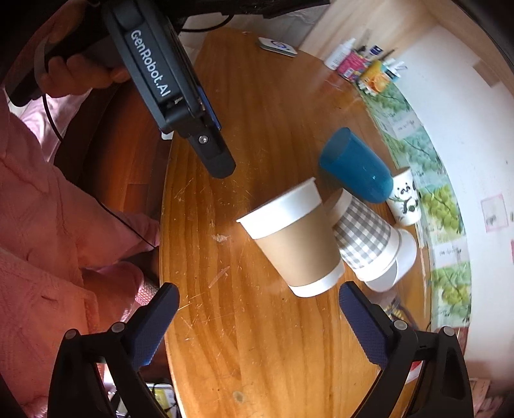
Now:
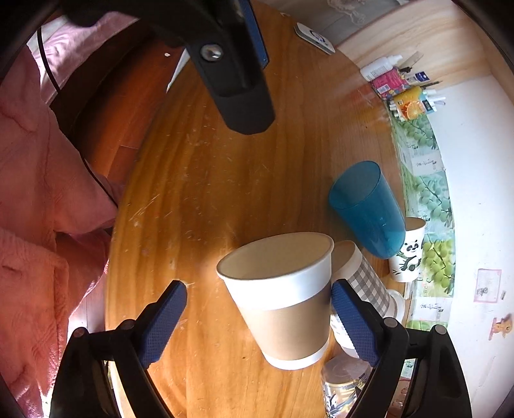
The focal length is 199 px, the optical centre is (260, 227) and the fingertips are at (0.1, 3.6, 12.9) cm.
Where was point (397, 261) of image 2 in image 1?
[397, 206]
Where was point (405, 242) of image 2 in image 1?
[397, 187]
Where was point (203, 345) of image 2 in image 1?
[246, 289]
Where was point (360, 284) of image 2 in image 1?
[354, 218]
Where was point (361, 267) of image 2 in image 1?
[352, 203]
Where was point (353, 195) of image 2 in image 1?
[334, 154]
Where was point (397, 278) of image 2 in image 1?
[403, 223]
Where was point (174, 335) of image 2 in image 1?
[219, 282]
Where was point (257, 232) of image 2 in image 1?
[270, 194]
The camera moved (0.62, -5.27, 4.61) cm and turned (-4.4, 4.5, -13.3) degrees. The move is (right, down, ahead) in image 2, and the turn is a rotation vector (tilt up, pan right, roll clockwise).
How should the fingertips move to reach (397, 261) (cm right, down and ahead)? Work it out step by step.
Match in image 1: (397, 206)
Lens distortion: too large to triangulate
Depth ≈ 23.3 cm
Right of the camera ≈ 19.7 cm
Down from the camera ≈ 4.9 cm
From the fingertips = (right, down, depth) - fingertips = (19.7, 4.9, 23.3) - (0.1, 3.6, 12.9) = (19.6, 1.3, 10.4) cm
Between the fingers? no
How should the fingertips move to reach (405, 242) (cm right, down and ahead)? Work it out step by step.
Match in image 1: (397, 187)
Lens distortion: too large to triangulate
Depth ≈ 21.4 cm
Right of the camera ≈ 19.5 cm
Down from the camera ≈ 2.1 cm
From the fingertips = (right, down, depth) - fingertips = (19.5, 2.1, 21.4) - (0.1, 3.6, 12.9) = (19.4, -1.5, 8.5) cm
Between the fingers? no
